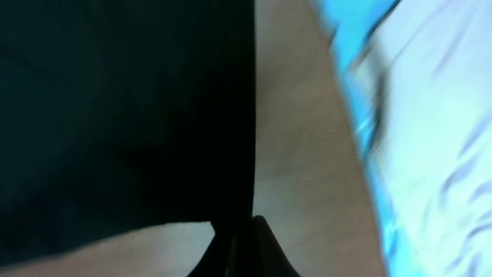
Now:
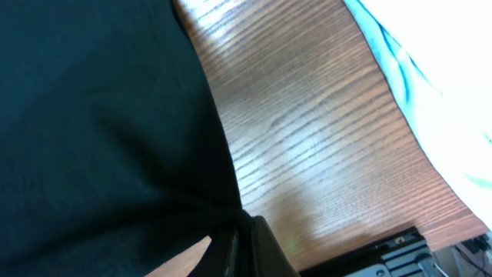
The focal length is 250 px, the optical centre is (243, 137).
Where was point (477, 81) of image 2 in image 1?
[436, 253]
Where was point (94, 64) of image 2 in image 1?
[175, 172]
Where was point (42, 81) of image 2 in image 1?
[125, 173]
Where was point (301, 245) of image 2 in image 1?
out of view
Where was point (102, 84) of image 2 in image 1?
[174, 188]
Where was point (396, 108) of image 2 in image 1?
[380, 255]
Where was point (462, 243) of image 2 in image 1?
out of view
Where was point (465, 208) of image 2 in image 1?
out of view
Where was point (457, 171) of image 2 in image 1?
out of view
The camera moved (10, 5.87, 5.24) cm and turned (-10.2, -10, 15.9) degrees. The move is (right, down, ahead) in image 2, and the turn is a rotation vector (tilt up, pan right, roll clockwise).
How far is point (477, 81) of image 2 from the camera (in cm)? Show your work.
Same point in image 1: (436, 253)
Lens distortion: small
Without the rotation = (436, 253) rotated by (10.2, 10, -15.9) degrees = (527, 149)
Disparity in y = 149 − 81 = 68 px
Pixels from centre = 149 − 137 = 12 px
Depth = (focal length × move down − pixels from centre × move ahead) / disparity = (250 × 5.87 − 12 × 5.24) / 68 = (1467.5 − 62.88) / 68 = 1404.62 / 68 = 20.7 cm
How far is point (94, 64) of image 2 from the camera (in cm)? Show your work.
Same point in image 1: (175, 172)
Lens distortion: small
Without the rotation = (175, 172) rotated by (10.2, 10, -15.9) degrees = (226, 138)
Disparity in x = 226 − 94 = 132 px
Pixels from centre = 226 − 243 = -17 px
Depth = (focal length × move right − pixels from centre × move ahead) / disparity = (250 × 10 − (-17) × 5.24) / 132 = (2500 − (-89.08)) / 132 = 2589.08 / 132 = 19.6 cm
